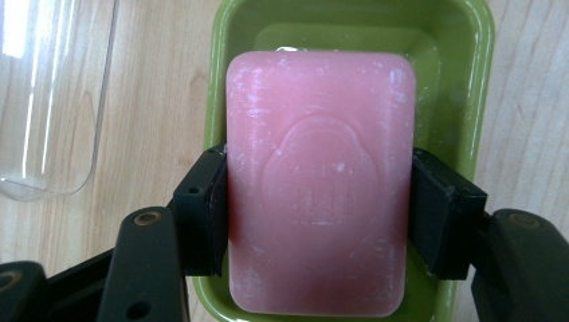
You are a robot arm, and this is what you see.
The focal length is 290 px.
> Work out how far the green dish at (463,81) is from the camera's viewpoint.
~3.6 in
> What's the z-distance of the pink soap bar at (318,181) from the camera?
~2.6 in
